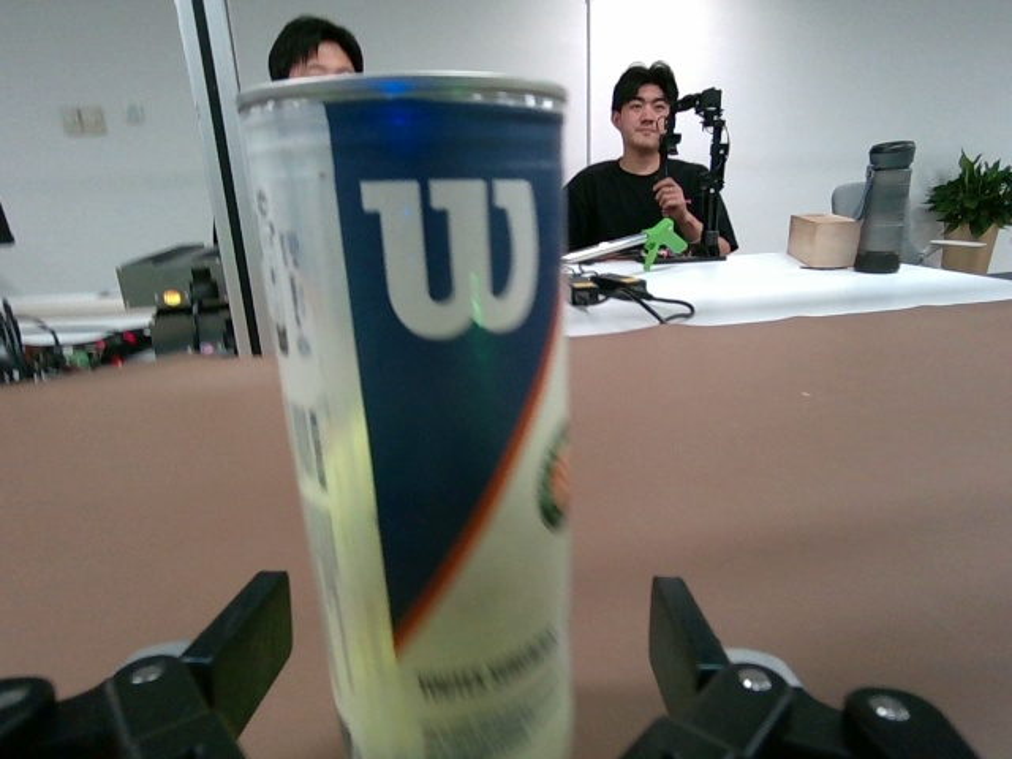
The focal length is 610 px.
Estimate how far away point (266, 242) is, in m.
0.131
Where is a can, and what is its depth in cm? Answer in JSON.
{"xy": [405, 190], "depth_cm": 11.7}
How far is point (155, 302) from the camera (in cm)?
72.0
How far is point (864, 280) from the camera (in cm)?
110.3
